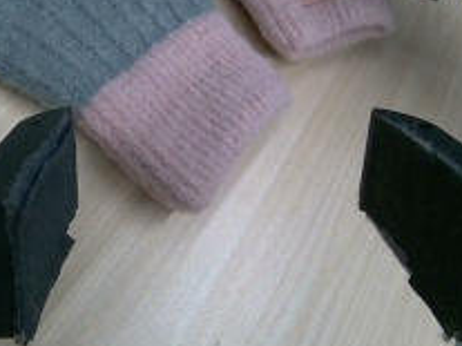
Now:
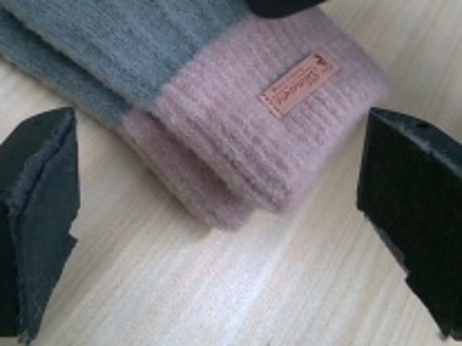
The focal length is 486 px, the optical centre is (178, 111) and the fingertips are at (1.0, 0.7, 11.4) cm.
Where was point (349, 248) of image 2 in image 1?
[300, 243]
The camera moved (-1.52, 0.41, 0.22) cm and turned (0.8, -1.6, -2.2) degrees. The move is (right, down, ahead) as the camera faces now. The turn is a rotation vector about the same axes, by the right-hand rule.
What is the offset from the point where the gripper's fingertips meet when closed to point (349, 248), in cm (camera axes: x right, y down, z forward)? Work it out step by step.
Match in image 1: (300, 243)
Lens distortion: small
Corrected for the turn = (300, 243) rotated by (-0.8, 1.6, 2.2) degrees = (310, 256)
Parallax in x = 310 - 349 = -39 px
Pixels from centre = 310 - 178 = 132 px
Depth = (focal length * move right - pixels from centre * move ahead) / parallax = (486 * (-1.52) - 132 * 0.22) / (-39) = (-738.72 - 29.04) / (-39) = -767.76 / (-39) = 19.7 cm
Right of the camera = (x - centre x) * depth / focal length = (349 - 178) * 19.7 / 486 = 6.9 cm
Down from the camera = (y - centre y) * depth / focal length = (248 - 111) * 19.7 / 486 = 5.6 cm
From the fingertips = (right, down, depth) - fingertips = (6.9, 5.6, 19.7) - (1.0, 0.7, 11.4) = (5.9, 4.9, 8.3) cm
Between the fingers? no
